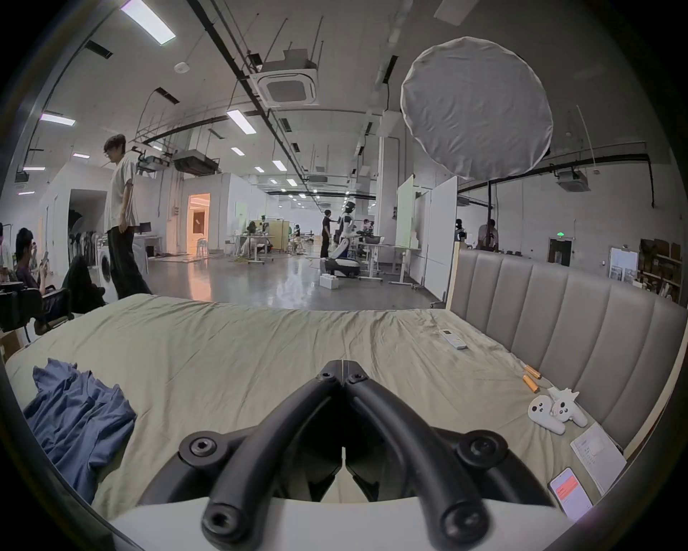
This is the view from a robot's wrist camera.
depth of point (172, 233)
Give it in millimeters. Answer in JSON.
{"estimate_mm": 5410}
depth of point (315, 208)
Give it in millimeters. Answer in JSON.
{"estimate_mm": 7089}
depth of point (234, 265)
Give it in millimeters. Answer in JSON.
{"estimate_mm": 4816}
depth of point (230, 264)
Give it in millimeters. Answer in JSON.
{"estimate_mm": 4776}
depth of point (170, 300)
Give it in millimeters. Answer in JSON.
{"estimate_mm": 839}
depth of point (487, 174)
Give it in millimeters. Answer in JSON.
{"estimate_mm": 866}
